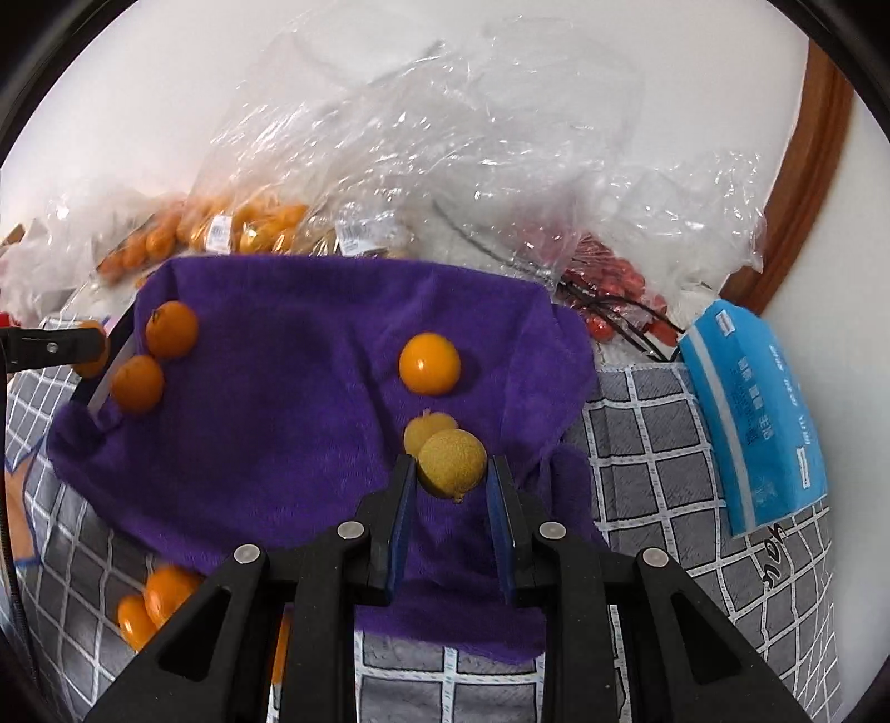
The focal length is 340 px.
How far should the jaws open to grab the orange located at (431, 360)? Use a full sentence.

A gripper closing on the orange located at (431, 360) needs an opening of about 34 mm.

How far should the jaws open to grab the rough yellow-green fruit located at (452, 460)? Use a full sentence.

A gripper closing on the rough yellow-green fruit located at (452, 460) needs an opening of about 25 mm.

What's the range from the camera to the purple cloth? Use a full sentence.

The purple cloth lies at roughly 183 mm from the camera.

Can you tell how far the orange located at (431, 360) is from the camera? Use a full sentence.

The orange located at (431, 360) lies at roughly 181 mm from the camera.

